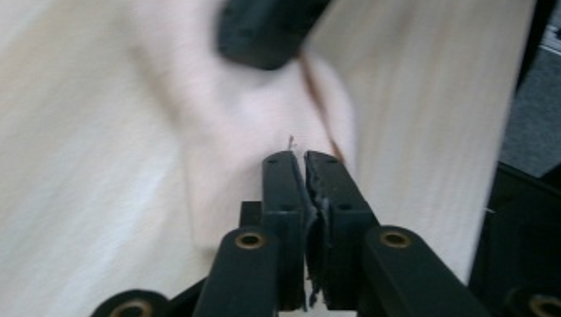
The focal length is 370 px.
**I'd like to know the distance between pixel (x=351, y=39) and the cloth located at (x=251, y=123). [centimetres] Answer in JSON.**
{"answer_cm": 7.3}

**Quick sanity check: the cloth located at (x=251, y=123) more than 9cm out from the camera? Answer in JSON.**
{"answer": true}

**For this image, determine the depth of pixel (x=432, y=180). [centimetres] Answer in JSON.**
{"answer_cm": 14.1}

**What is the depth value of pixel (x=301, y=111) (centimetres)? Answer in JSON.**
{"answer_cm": 12.3}

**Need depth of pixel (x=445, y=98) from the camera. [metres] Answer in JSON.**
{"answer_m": 0.156}

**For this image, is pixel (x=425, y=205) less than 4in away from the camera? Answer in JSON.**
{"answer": false}

